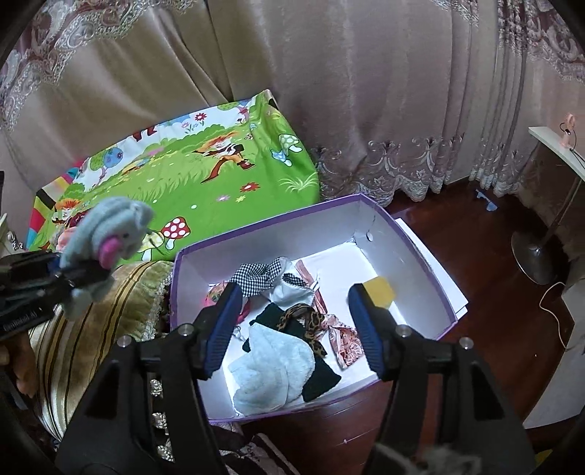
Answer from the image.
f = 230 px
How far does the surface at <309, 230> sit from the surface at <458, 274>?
The distance separating the surface at <458, 274> and the surface at <309, 230> is roughly 932 millimeters.
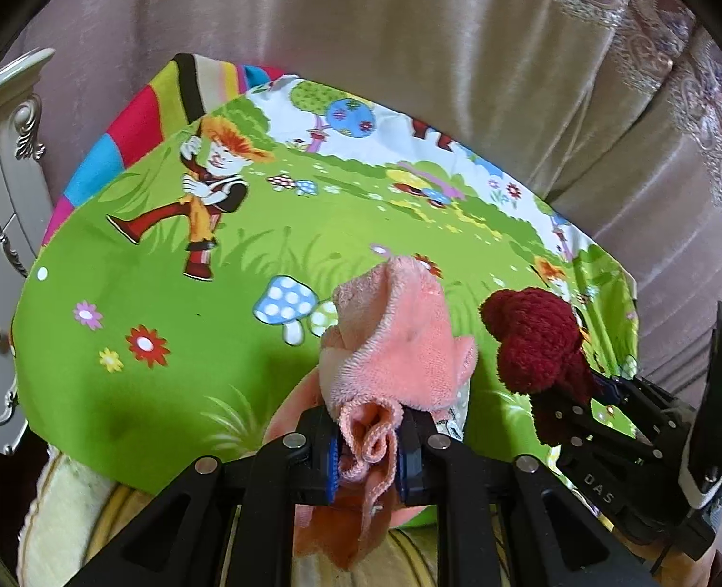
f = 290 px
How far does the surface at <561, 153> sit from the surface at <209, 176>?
The distance separating the surface at <209, 176> and the surface at <561, 153> is roughly 668 millimeters.
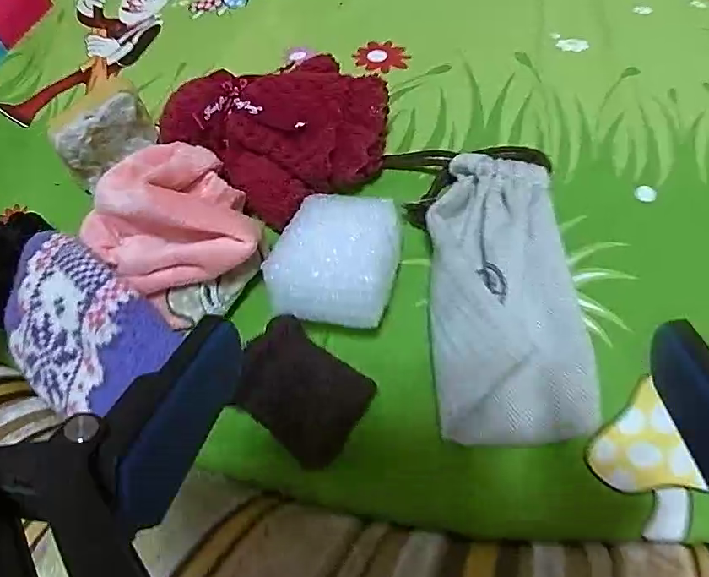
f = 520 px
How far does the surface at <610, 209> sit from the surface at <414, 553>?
The distance separating the surface at <414, 553> and the surface at <610, 209> is roughly 178 millimeters.
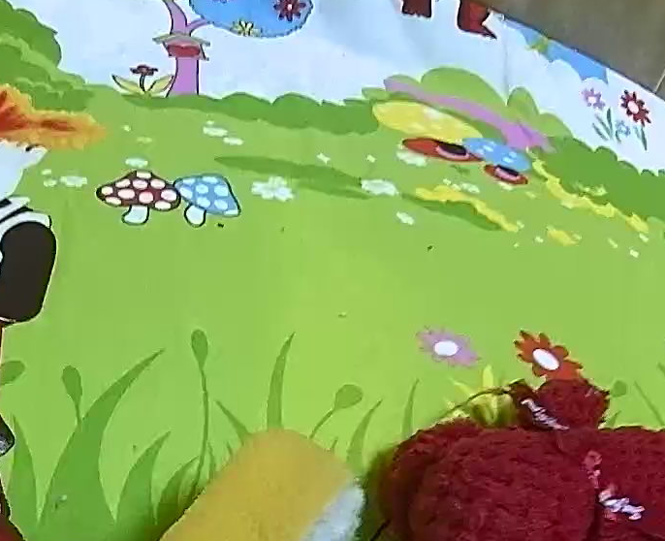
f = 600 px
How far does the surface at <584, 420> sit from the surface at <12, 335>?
The distance separating the surface at <12, 335> and the surface at <584, 420> is roughly 204 millimeters.
